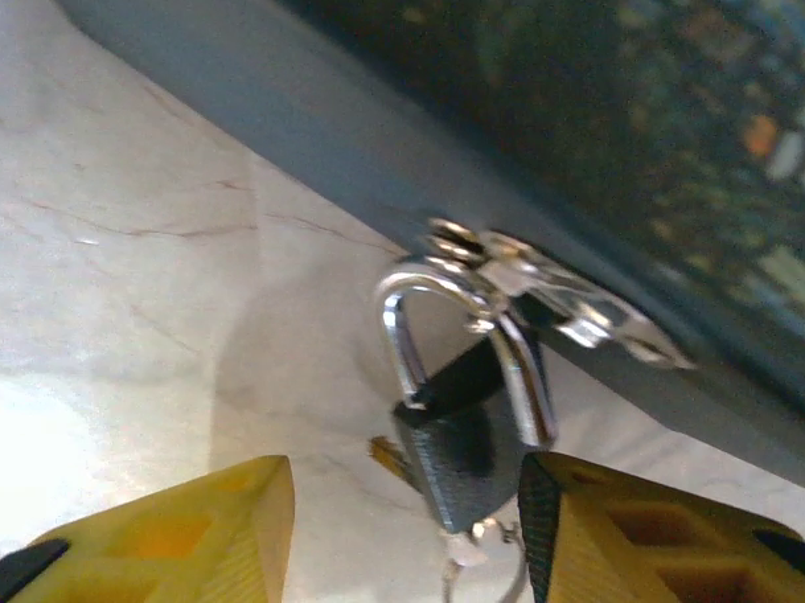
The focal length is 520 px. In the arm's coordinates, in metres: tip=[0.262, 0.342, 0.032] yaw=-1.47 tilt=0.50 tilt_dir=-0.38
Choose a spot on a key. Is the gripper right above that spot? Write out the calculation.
Key: at (467, 548)
Spot straight below the gripper: (389, 454)
Offset right in the picture ≈ 0.018 m
Offset up in the picture ≈ -0.023 m
Picture right, in the arm's axes = (cos(yaw), sin(yaw)) = (cos(-1.47), sin(-1.47)) = (0.101, -0.995)
Picture up, in the arm's axes = (-sin(yaw), cos(yaw)) = (0.995, 0.101)
Move = offset right · picture right + offset up · picture up = 0.018 · (0.101, -0.995) + (-0.023) · (0.995, 0.101) = (-0.021, -0.020) m
New position = tip + move = (0.262, 0.342) + (-0.021, -0.020) = (0.241, 0.322) m
Distance to move = √((-0.021)² + (-0.020)²) = 0.029 m
Lined up (within 0.02 m)? 0.029 ≥ 0.02, so no
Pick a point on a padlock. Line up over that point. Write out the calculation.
Padlock: at (467, 464)
Spot straight below the gripper: (389, 454)
Offset right in the picture ≈ 0.011 m
Offset up in the picture ≈ 0.003 m
Picture right, in the arm's axes = (cos(yaw), sin(yaw)) = (cos(-1.47), sin(-1.47)) = (0.101, -0.995)
Picture up, in the arm's axes = (-sin(yaw), cos(yaw)) = (0.995, 0.101)
Move = offset right · picture right + offset up · picture up = 0.011 · (0.101, -0.995) + 0.003 · (0.995, 0.101) = (0.004, -0.011) m
New position = tip + move = (0.262, 0.342) + (0.004, -0.011) = (0.266, 0.331) m
Distance to move = √(0.004² + (-0.011)²) = 0.012 m
Lined up before moving (within 0.02 m)? 0.012 < 0.02, so yes
